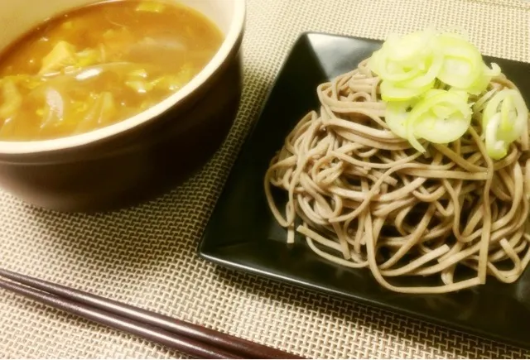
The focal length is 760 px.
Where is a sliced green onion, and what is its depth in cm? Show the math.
Position in the image: (440, 118)
Edge pixels: (407, 129), (469, 108)
Span in the image = sqrt((469 - 407)^2 + (129 - 108)^2) = 65 px
Real span: about 2.5 cm
Depth = focal length * real span / span in the image = 760 * 2.5 / 65 = 29.2 cm
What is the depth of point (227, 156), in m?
0.343
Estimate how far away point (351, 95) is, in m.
0.335
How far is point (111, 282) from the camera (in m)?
0.301
